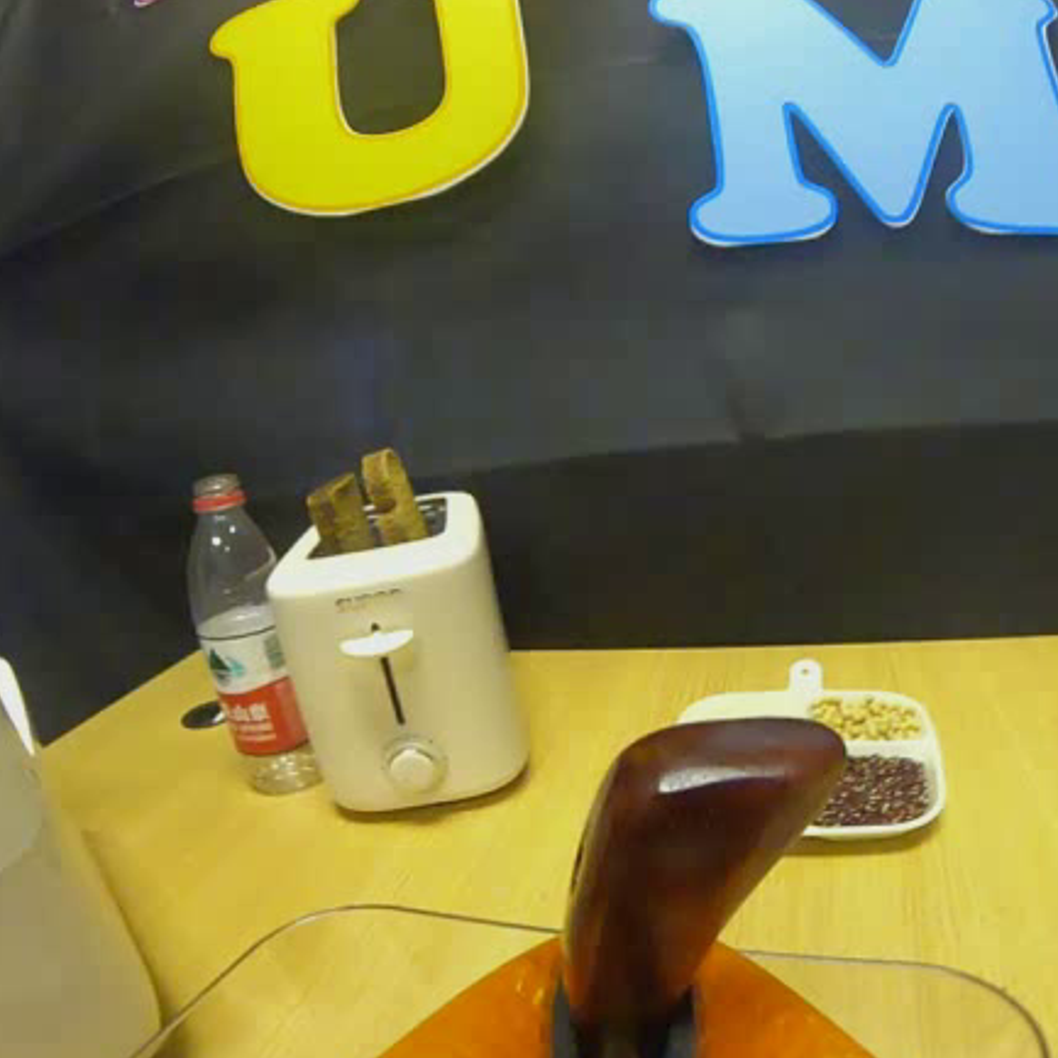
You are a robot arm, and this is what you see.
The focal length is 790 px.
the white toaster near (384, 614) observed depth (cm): 39.8
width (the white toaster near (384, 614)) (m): 0.122
